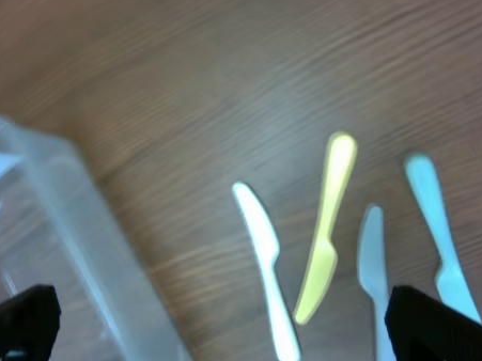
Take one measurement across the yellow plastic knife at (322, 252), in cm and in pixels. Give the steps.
True size: about 17.5 cm
Edges: (309, 319), (346, 134)
Apparent size = sqrt((346 - 309)^2 + (319 - 134)^2) = 189 px
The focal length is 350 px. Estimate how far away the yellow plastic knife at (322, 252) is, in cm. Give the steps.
Distance from the camera = focal length * true size / apparent size = 350 * 17.5 / 189 = 32.4 cm
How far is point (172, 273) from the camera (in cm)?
35.7
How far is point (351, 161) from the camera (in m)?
0.313
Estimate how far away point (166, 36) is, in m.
0.361
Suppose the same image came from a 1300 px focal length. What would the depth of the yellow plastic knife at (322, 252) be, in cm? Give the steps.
Distance from the camera = focal length * true size / apparent size = 1300 * 17.5 / 189 = 120.4 cm
